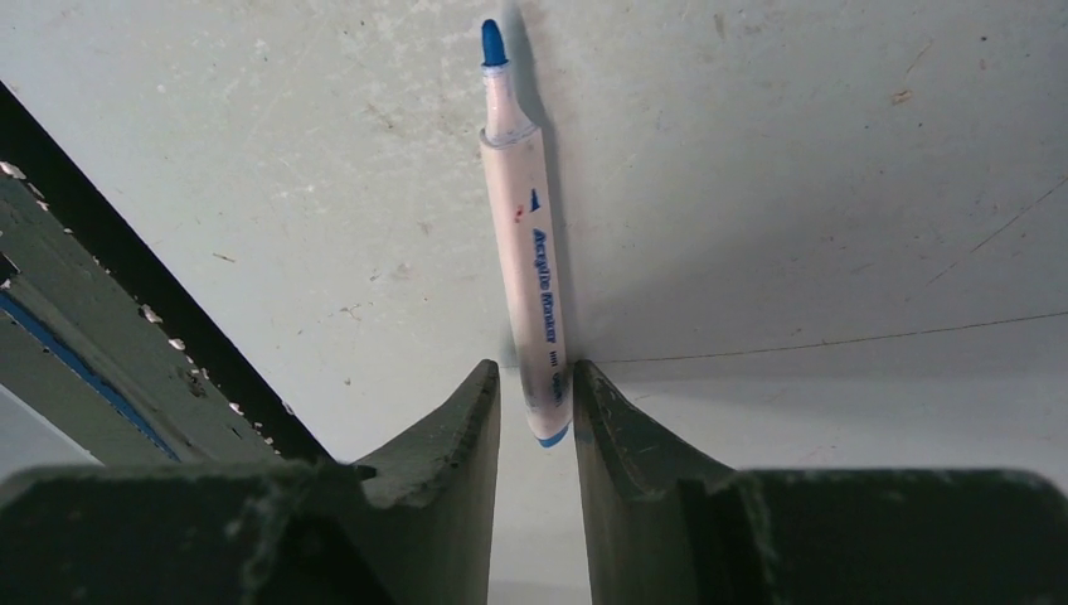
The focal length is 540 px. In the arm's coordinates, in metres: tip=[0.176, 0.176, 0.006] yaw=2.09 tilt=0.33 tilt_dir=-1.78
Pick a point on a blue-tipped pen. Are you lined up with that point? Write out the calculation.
Blue-tipped pen: at (495, 57)
Spot straight below the gripper: (535, 368)
Offset right in the image ≈ -0.005 m
Offset up in the image ≈ 0.081 m
Image right, in the arm's axes = (cos(yaw), sin(yaw)) = (cos(2.09), sin(2.09)) = (-0.496, 0.868)
Image up, in the arm's axes = (-sin(yaw), cos(yaw)) = (-0.868, -0.496)
Move = offset right × image right + offset up × image up = -0.005 × (-0.496, 0.868) + 0.081 × (-0.868, -0.496) = (-0.068, -0.045) m
New position = tip + move = (0.176, 0.176) + (-0.068, -0.045) = (0.108, 0.131) m
Distance to move = √((-0.068)² + (-0.045)²) = 0.082 m
Lined up (within 0.02 m)? 0.082 ≥ 0.02, so no
